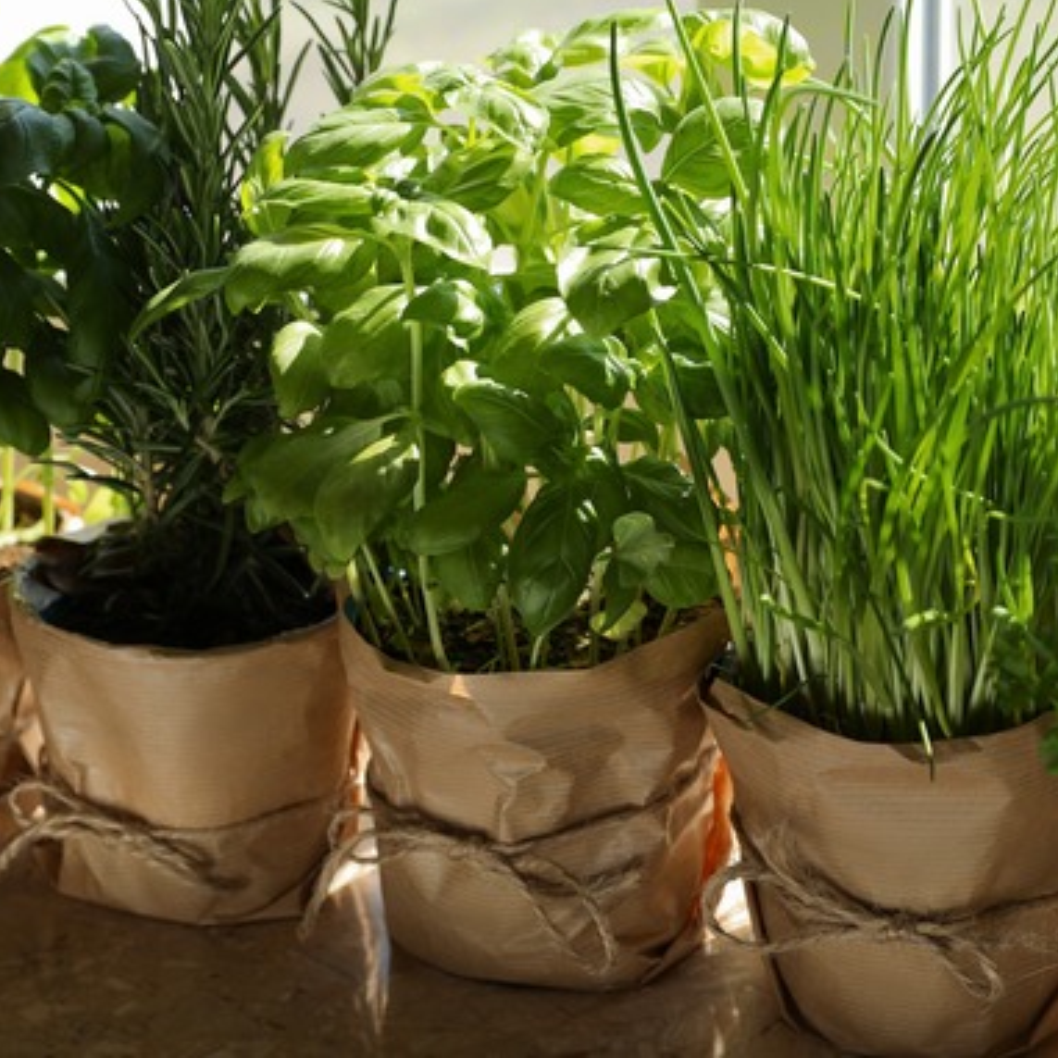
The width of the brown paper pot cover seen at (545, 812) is 11.7 centimeters.
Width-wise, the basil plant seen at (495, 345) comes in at 14.7 centimeters.
